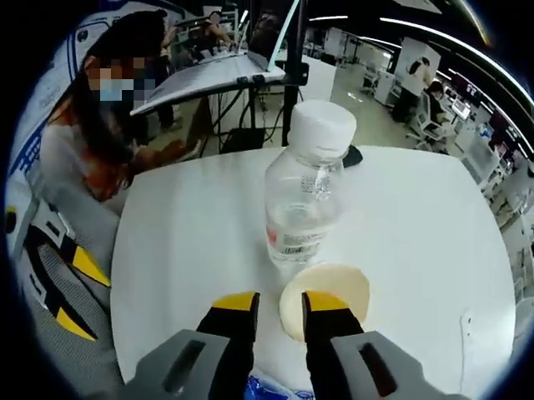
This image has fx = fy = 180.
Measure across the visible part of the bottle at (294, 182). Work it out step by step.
Real size: about 5.1 cm
Edge pixels: (265, 178), (342, 190)
Apparent size = sqrt((342 - 265)^2 + (190 - 178)^2) = 78 px
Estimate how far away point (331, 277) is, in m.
0.13
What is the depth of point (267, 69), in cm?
20.4
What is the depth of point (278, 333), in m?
0.16
